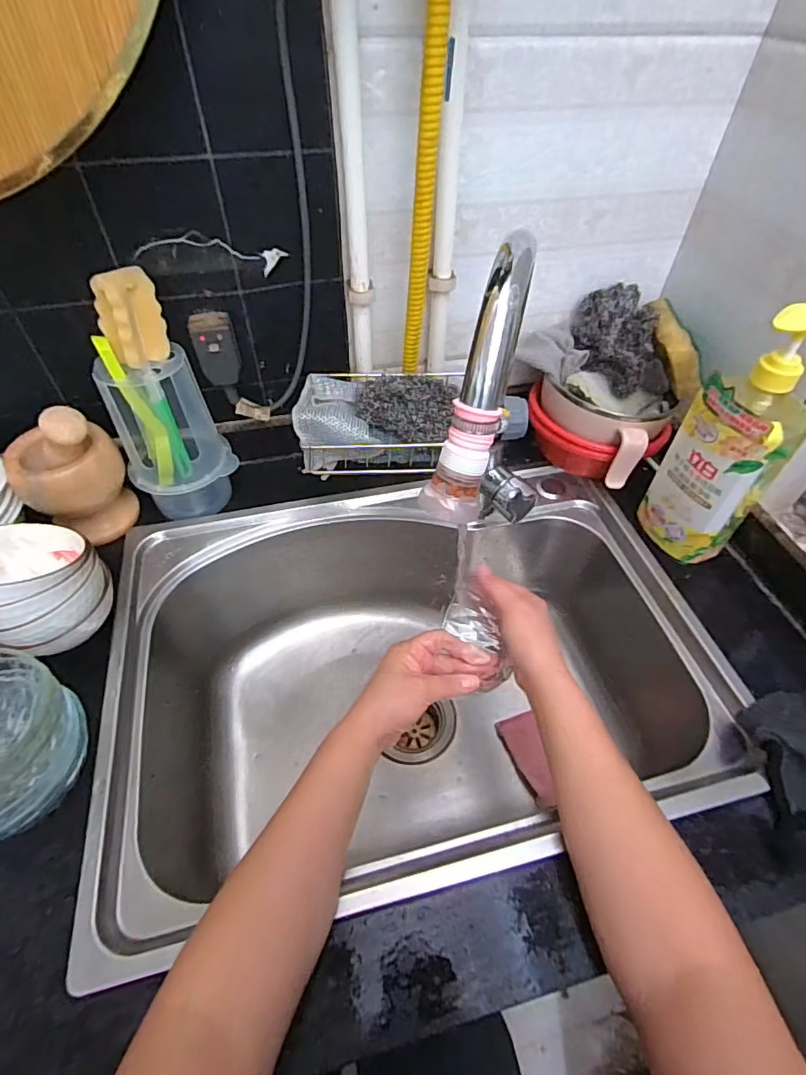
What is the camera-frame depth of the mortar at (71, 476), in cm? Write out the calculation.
Edges: (25, 432), (127, 532)
Real span across the view ≈ 15.1 cm
Span in the image = √((127 − 25)² + (532 − 432)²) = 143 px
Focal length ≈ 510 px
Depth = focal length × real span ÷ span in the image = 510 × 15.1 ÷ 143 = 53.9 cm
